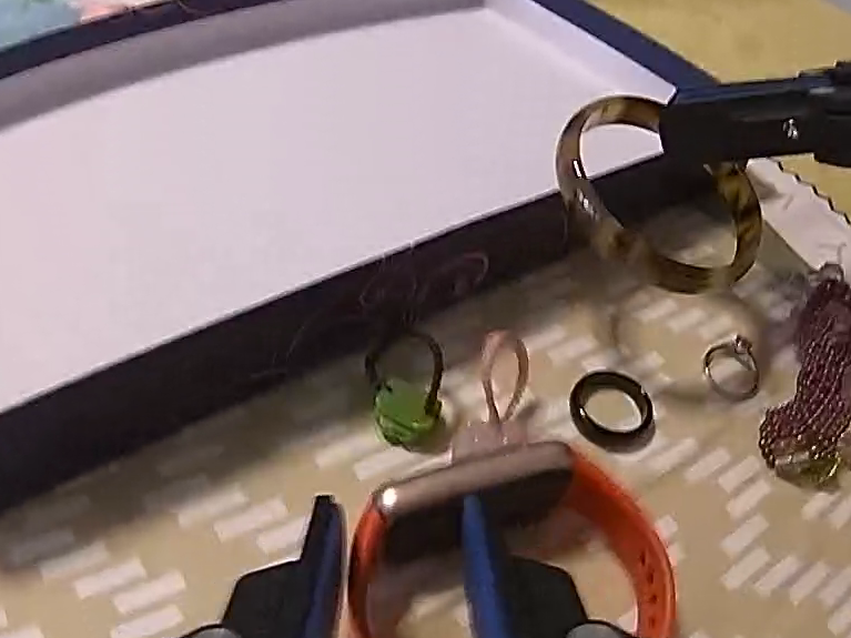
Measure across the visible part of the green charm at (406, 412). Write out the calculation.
Actual size ≈ 1.7 cm
Endpoints: (395, 378), (417, 443)
Size in the image = √((417 − 395)² + (443 − 378)²) = 69 px
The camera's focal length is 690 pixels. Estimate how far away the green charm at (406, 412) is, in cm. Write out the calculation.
Depth = focal length × actual size / size in the image = 690 × 1.7 / 69 = 17.0 cm
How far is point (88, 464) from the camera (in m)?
0.147
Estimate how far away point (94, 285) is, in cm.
18.7
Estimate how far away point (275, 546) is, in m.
0.143
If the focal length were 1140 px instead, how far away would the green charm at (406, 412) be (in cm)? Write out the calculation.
Depth = focal length × actual size / size in the image = 1140 × 1.7 / 69 = 28.1 cm
